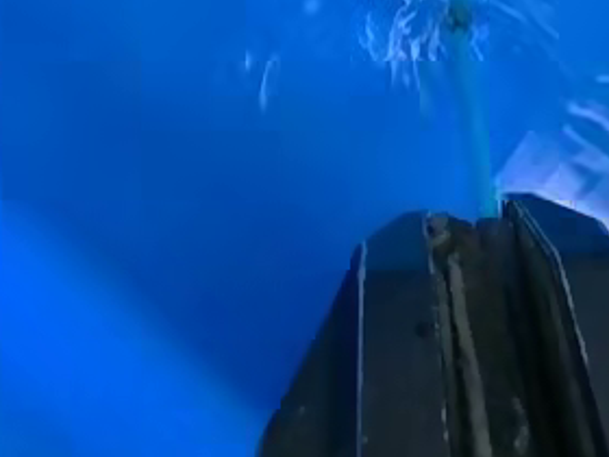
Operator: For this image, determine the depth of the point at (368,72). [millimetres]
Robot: 150 mm
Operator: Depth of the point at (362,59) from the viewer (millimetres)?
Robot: 151 mm
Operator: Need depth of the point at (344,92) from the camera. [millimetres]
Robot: 147 mm
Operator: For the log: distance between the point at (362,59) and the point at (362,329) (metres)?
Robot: 0.093 m
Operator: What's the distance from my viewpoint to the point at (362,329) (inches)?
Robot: 2.6 in
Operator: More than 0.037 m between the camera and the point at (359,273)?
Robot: yes
